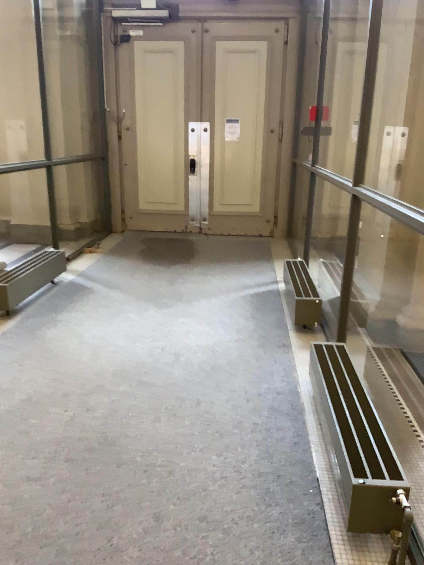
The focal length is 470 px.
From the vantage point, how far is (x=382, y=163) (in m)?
3.49

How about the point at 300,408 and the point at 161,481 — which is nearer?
the point at 161,481

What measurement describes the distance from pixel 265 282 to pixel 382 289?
1416mm

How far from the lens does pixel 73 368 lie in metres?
3.02

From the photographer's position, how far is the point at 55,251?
4699mm

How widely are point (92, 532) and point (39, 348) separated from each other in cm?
175

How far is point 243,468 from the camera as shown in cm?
214

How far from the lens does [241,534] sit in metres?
1.78

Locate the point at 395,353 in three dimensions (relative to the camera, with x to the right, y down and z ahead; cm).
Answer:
(102, 40, 264)

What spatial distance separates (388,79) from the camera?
10.9 feet

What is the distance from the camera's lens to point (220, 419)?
251 cm

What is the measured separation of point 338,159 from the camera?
4324mm

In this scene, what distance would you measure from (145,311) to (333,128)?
248 centimetres

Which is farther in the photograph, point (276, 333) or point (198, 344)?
point (276, 333)

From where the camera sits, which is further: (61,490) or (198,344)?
(198,344)

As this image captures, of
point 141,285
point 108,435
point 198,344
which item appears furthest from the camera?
point 141,285

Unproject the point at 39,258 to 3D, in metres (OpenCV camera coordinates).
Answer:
(-1.60, -0.21, 4.38)

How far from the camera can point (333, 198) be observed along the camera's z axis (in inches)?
181

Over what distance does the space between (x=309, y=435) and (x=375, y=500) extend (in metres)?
0.72

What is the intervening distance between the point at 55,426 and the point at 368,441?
153 cm

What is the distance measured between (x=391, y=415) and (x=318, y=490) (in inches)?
25.5

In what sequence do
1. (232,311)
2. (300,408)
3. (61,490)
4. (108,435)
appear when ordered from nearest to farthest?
(61,490) → (108,435) → (300,408) → (232,311)

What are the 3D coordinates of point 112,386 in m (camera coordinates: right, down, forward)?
(-0.60, 0.63, 2.81)
